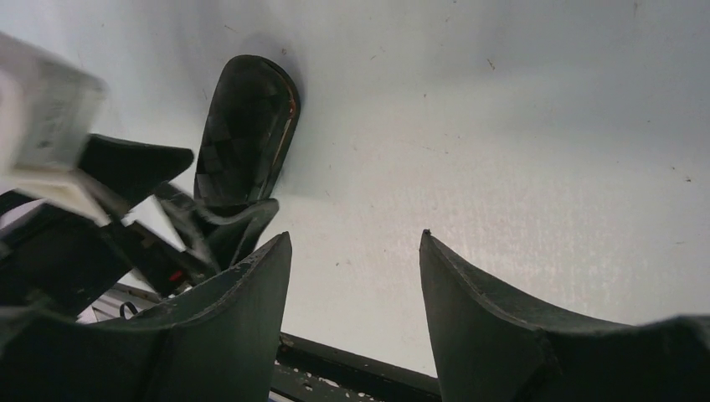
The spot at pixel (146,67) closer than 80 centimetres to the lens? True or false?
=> true
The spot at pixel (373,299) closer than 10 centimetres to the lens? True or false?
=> false
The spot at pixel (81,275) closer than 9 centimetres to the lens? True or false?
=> false
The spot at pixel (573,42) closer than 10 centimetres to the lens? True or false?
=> false
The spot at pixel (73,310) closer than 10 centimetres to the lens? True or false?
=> false
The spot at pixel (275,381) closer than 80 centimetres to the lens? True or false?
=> true
